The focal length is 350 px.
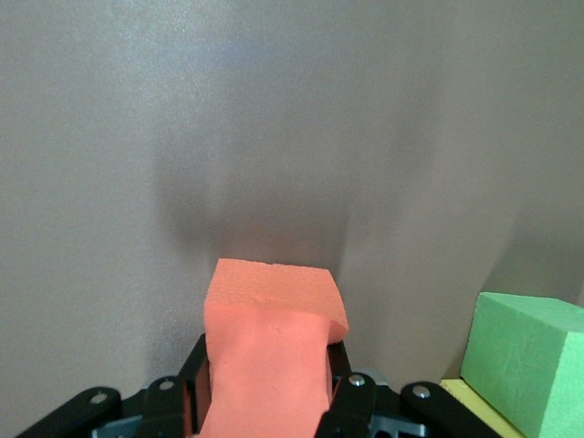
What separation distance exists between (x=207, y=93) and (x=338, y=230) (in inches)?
3.89

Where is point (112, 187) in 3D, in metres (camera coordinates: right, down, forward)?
(-0.090, -0.016, 0.174)

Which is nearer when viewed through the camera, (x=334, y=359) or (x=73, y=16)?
(x=334, y=359)

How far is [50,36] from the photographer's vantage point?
15.8cm

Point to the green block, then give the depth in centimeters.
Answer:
[529,355], 18.3 centimeters

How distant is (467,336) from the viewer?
22.7 cm

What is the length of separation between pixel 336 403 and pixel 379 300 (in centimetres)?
11.9

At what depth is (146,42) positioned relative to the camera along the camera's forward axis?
165mm

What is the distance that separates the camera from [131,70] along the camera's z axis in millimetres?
166

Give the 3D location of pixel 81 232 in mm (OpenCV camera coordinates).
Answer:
(-106, 6, 174)

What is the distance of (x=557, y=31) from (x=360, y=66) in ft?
0.390

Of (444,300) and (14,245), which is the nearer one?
(14,245)

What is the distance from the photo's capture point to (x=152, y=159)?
0.175 metres

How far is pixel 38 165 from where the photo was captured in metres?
0.166

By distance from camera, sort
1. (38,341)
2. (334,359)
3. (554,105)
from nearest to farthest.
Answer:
1. (334,359)
2. (38,341)
3. (554,105)

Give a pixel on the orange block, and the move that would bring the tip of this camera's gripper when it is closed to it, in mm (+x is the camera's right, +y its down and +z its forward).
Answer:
[268, 337], offset (1, -16, -31)

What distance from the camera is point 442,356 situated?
0.226m

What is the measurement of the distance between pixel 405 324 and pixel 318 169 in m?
0.111

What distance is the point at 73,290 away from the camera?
0.178 meters
